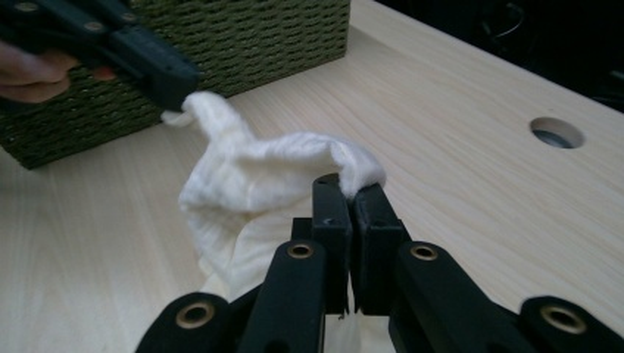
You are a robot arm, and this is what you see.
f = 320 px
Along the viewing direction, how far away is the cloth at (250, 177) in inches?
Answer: Around 5.0 in.
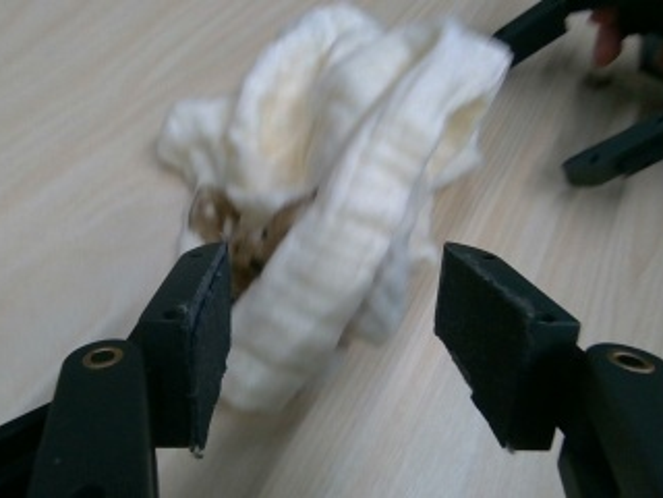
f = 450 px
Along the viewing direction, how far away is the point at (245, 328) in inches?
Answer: Around 4.6 in.
